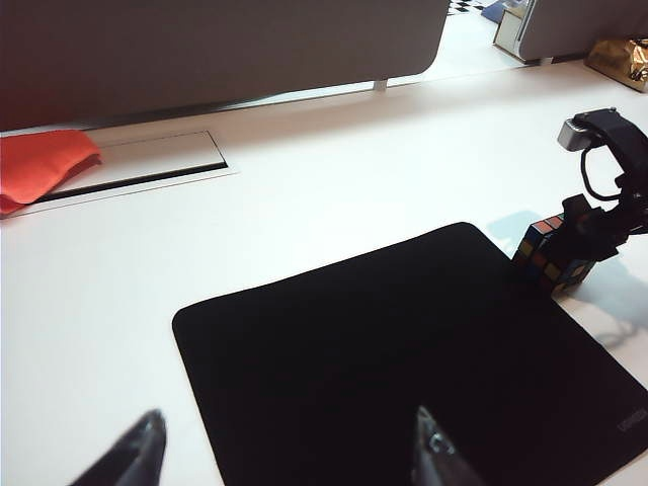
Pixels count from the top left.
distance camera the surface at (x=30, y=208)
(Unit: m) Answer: I'd estimate 0.511 meters.
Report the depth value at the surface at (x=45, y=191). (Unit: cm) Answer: It's about 52.2 centimeters away.
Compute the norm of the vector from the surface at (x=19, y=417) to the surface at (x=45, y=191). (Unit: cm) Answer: Best guess: 27.2 centimeters.
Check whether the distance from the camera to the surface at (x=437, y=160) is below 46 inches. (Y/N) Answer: Y.
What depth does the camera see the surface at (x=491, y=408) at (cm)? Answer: 39.0 centimeters.
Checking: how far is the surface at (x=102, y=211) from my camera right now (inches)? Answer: Depth: 20.4 inches.
